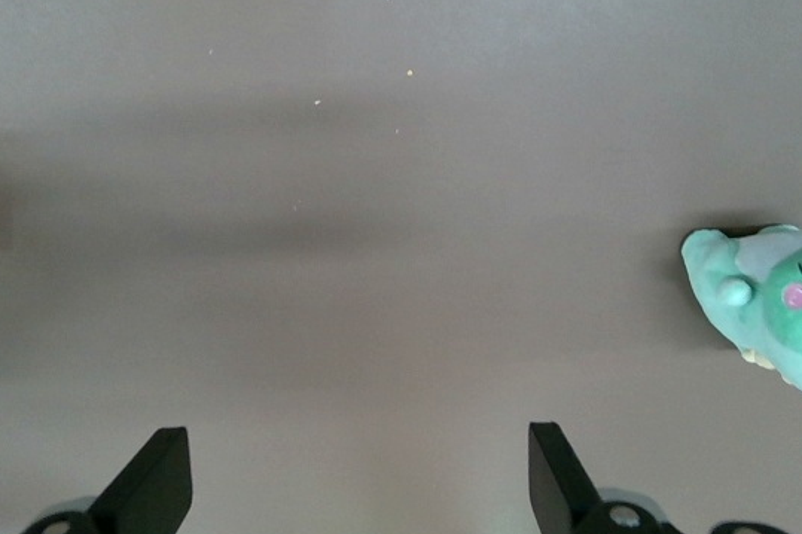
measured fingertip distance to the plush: 355 mm.
